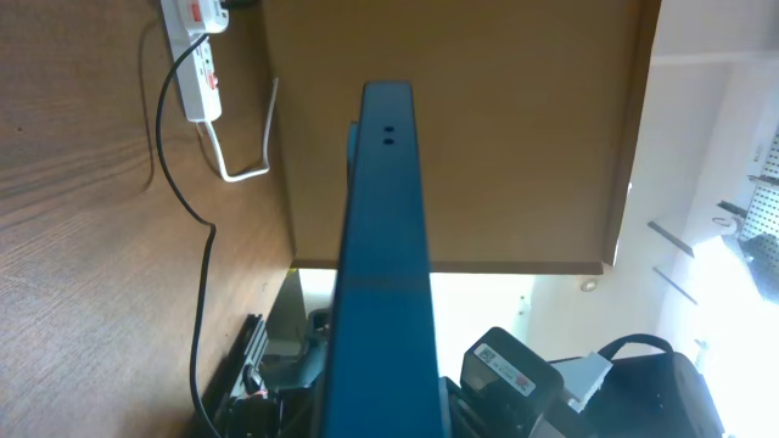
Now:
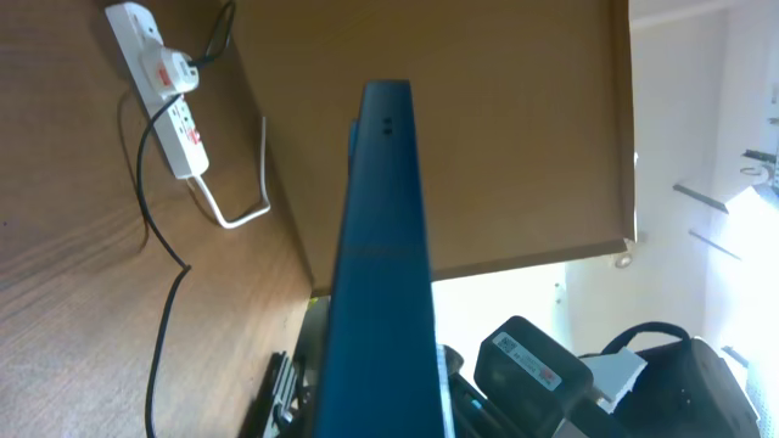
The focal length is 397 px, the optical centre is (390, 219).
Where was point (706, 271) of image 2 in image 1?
[662, 308]
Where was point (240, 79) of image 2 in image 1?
[260, 33]
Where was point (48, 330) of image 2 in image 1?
[46, 247]
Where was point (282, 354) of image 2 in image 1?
[258, 317]
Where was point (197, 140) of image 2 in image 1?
[214, 86]
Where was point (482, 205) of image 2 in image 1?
[476, 205]
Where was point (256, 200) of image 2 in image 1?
[257, 158]
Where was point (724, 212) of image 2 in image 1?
[690, 255]
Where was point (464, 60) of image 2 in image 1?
[486, 60]
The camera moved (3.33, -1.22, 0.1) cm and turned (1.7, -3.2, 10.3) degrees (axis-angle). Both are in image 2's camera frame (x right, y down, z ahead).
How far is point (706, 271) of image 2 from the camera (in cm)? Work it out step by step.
In image 1: (662, 308)
Lens distortion: small
Without the rotation = (662, 308) rotated by (-1.7, 3.2, -10.3) degrees = (711, 270)
Parallax in x = 711 - 706 = 5 px, too small to triangulate
Estimated depth ≈ 267.9 cm
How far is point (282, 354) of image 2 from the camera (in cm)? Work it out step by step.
In image 1: (258, 317)
Lens distortion: small
Without the rotation = (258, 317) rotated by (-1.7, 3.2, -10.3) degrees = (301, 348)
Parallax in x = 301 - 282 = 19 px
Pixels from centre = 301 - 390 = -89 px
Depth = (focal length * move right - pixels from centre * move ahead) / parallax = (397 * 3.33 - (-89) * 0.1) / 19 = (1322.01 - (-8.9)) / 19 = 1330.91 / 19 = 70.0 cm
